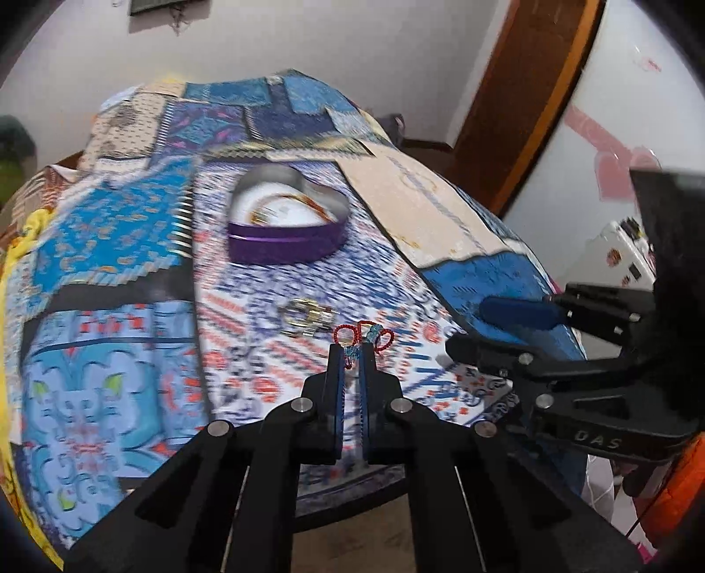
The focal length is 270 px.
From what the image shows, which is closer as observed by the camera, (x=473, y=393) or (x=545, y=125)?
(x=473, y=393)

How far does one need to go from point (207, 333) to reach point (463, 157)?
2249mm

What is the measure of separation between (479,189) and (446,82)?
0.864 m

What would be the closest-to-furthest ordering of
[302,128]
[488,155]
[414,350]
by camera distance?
[414,350], [302,128], [488,155]

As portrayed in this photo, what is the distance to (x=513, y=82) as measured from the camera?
1241mm

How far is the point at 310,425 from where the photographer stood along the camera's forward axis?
72 mm

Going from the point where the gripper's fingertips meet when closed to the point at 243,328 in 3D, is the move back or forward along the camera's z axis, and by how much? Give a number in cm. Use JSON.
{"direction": "forward", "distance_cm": 2.4}

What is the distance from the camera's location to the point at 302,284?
18.3cm

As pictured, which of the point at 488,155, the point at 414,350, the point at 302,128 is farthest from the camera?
the point at 488,155

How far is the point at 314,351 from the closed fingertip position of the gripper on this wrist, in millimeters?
31

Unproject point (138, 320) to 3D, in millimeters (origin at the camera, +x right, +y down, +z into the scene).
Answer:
(-139, 23, 133)

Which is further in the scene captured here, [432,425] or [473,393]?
[473,393]

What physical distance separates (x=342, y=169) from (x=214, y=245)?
0.189 metres

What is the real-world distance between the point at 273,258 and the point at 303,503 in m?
0.153

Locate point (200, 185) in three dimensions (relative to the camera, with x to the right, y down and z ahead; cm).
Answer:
(-15.2, -9.8, 22.6)

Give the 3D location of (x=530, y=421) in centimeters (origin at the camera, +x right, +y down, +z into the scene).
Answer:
(6.9, 5.3, 7.9)

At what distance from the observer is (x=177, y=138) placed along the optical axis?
0.398 m

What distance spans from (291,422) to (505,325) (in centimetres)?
14.3

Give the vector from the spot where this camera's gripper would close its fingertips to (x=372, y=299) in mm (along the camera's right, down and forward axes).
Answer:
(13, -24, 53)

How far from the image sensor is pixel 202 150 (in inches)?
15.16

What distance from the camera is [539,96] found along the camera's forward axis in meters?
1.117

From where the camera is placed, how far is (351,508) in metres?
0.087

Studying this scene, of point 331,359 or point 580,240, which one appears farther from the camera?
point 580,240

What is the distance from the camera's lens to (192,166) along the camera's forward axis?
0.876 feet

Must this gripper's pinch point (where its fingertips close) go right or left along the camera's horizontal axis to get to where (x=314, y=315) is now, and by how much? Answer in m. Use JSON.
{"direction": "left", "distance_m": 0.024}

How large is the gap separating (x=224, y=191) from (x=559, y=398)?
0.954 feet

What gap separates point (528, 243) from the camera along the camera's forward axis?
1041 mm
